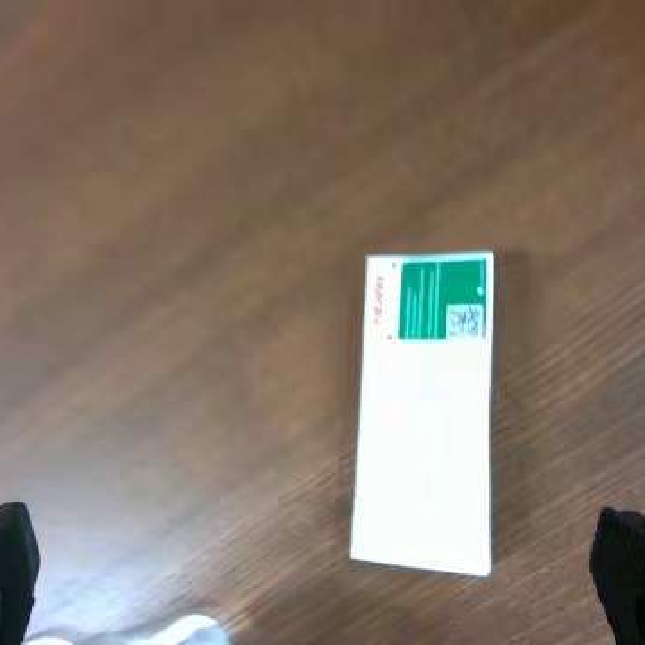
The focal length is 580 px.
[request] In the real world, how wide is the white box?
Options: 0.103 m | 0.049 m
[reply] 0.049 m
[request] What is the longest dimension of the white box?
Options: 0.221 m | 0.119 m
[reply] 0.119 m
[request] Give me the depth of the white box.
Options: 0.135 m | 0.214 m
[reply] 0.214 m
